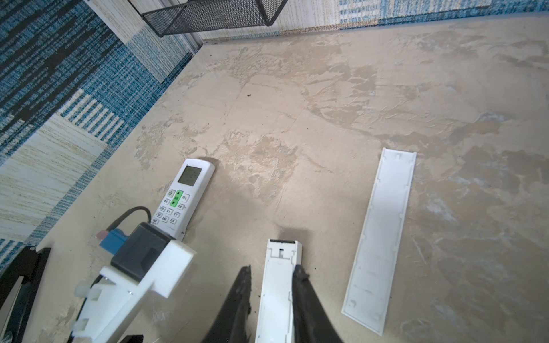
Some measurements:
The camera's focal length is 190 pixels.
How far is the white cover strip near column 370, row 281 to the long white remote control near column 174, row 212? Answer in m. 0.230
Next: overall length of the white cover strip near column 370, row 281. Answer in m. 0.150
